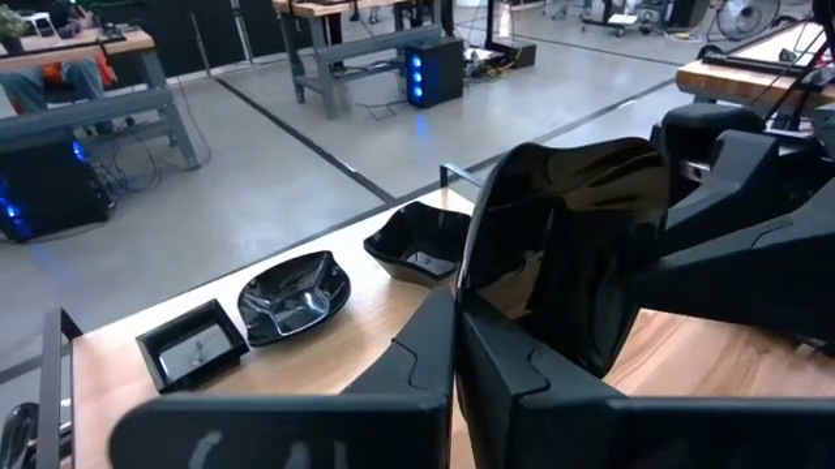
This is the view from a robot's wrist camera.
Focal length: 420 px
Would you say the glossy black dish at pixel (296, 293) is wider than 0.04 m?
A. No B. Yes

B

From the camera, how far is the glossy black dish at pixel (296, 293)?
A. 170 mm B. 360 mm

B

